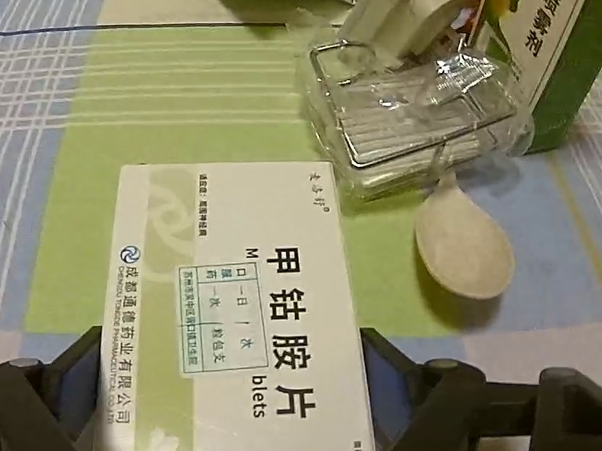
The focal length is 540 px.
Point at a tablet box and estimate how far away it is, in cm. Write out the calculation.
Position in the image: (237, 334)
Endpoints: (103, 324), (358, 332)
Span in the image = √((358 − 103)² + (332 − 324)²) = 255 px
Physical span ≈ 6.7 cm
Depth = focal length × physical span ÷ span in the image = 540 × 6.7 ÷ 255 = 14.2 cm
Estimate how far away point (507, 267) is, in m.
0.16
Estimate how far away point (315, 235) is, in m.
0.15
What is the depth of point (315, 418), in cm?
12.3
